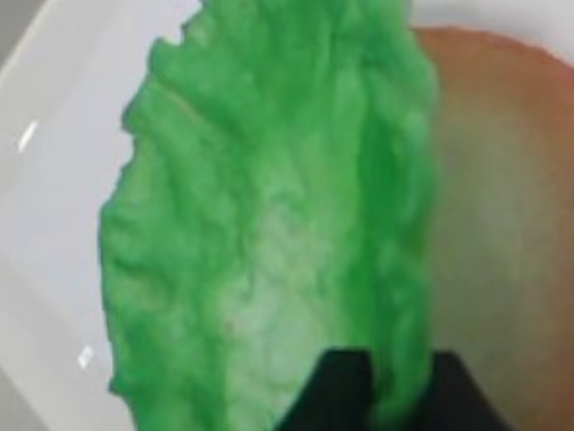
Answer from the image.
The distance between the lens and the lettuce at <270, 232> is 133 mm.
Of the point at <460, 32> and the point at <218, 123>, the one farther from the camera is the point at <460, 32>.
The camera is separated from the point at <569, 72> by 158 mm.
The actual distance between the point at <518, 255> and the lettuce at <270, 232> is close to 39 mm.
